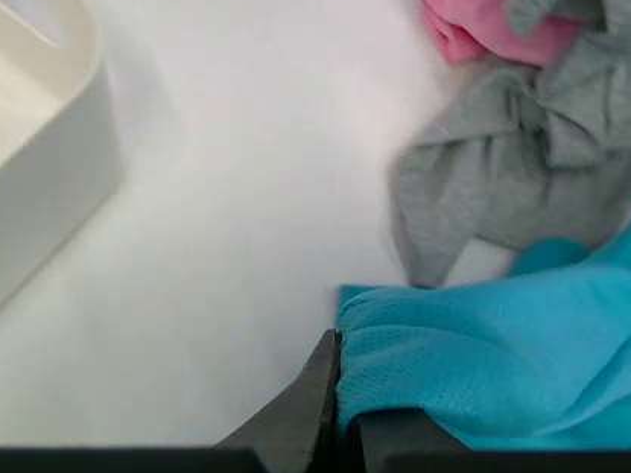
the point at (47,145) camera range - 10.7in
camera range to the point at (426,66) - 17.7in
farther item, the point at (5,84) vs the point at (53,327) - the point at (5,84)
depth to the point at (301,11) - 17.9in
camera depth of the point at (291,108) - 16.5in
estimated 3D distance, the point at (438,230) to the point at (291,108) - 5.3in
